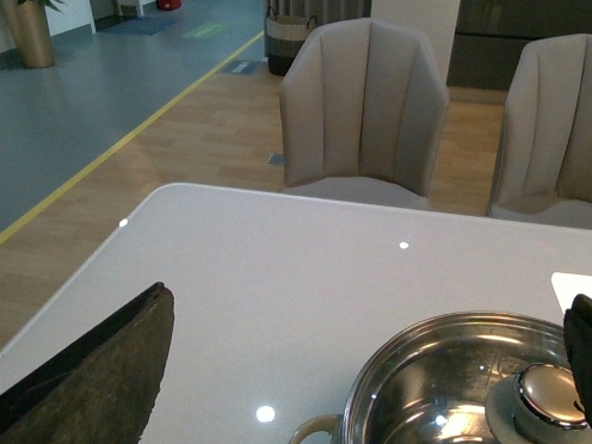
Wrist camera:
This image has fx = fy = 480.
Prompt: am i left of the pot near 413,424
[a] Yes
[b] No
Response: [a] Yes

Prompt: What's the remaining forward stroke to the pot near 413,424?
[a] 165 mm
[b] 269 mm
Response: [a] 165 mm

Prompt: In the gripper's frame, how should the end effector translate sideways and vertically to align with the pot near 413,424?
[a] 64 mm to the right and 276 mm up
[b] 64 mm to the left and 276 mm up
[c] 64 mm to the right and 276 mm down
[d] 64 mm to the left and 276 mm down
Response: [c] 64 mm to the right and 276 mm down

